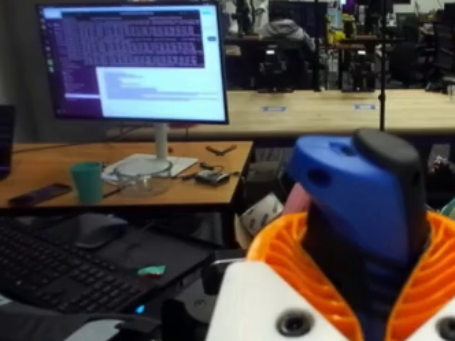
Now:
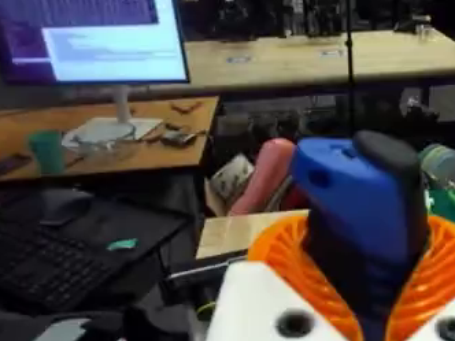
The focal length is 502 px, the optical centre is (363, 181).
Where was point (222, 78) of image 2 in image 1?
[257, 125]
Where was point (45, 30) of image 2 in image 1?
[99, 69]
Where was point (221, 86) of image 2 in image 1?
[256, 132]
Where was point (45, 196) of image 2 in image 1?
[82, 220]
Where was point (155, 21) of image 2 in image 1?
[201, 65]
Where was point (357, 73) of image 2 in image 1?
[387, 126]
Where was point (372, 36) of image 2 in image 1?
[404, 94]
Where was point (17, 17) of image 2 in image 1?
[75, 56]
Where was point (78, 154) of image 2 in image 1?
[116, 186]
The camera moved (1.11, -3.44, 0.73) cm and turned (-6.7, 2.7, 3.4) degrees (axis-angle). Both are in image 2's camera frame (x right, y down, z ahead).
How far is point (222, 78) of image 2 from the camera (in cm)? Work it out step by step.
Same point in image 1: (257, 125)
Lens distortion: small
Without the rotation = (257, 125) rotated by (6.7, -2.7, -3.4) degrees = (225, 71)
Parallax in y = 71 - 78 = -7 px, too small to triangulate
Estimated depth ~ 227.5 cm
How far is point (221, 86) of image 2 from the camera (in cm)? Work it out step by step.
Same point in image 1: (256, 132)
Lens distortion: small
Without the rotation = (256, 132) rotated by (6.7, -2.7, -3.4) degrees = (224, 78)
Parallax in y = 78 - 86 = -8 px, too small to triangulate
Estimated depth ~ 217.6 cm
